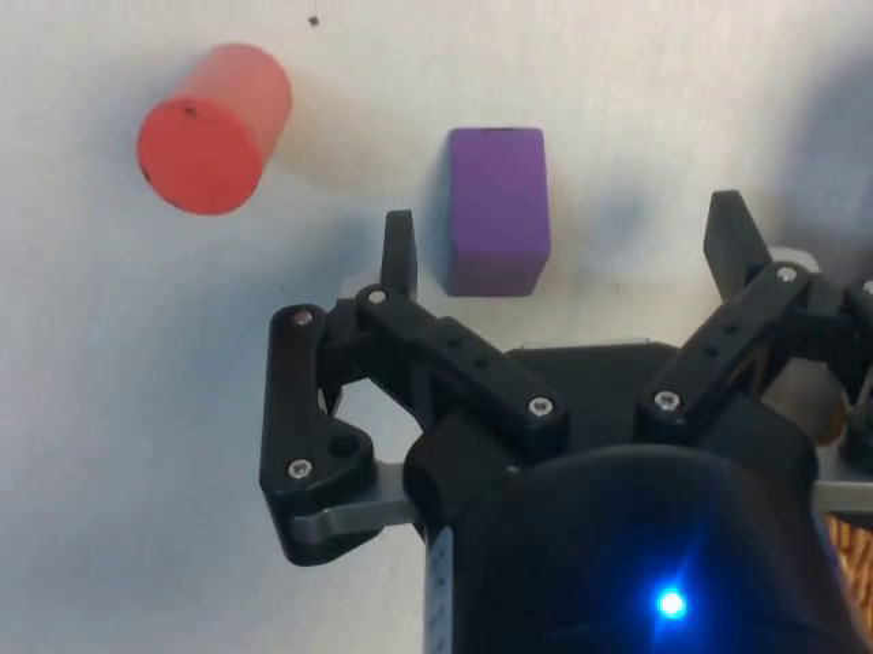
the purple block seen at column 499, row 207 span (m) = 0.05
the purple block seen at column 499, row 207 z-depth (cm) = 25
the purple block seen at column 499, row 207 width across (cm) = 3
